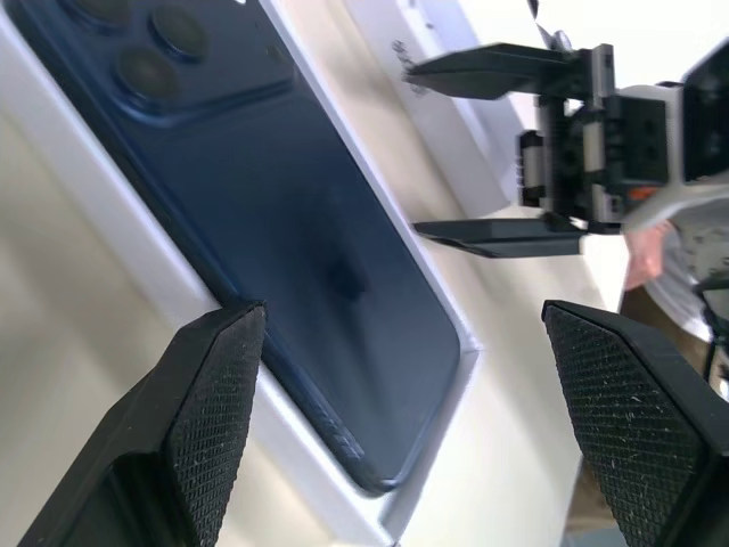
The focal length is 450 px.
Input: What's the camera depth reading for pixel (x=545, y=319)? [centimeters] Just the number.
Output: 10.6
Input: I'd like the distance from the camera to pixel (x=224, y=233). [centimeters] Just the number.
Output: 10.6
Input: what depth is pixel (x=661, y=381) at
[centimeters] Just the number.
Output: 6.5
Input: Can you tell me which is farther away, pixel (x=321, y=528) or pixel (x=178, y=112)?
Output: pixel (x=321, y=528)
Input: How far into the scene is pixel (x=300, y=454), counting from the camera? [centimeters] Just the number.
Output: 11.5
Input: How far does the camera sit from pixel (x=548, y=487)? [centimeters] Just the number.
Output: 24.1
Input: Please determine how far apart pixel (x=321, y=528) and pixel (x=224, y=233) are. [centimeters] Just the number.
Output: 9.1
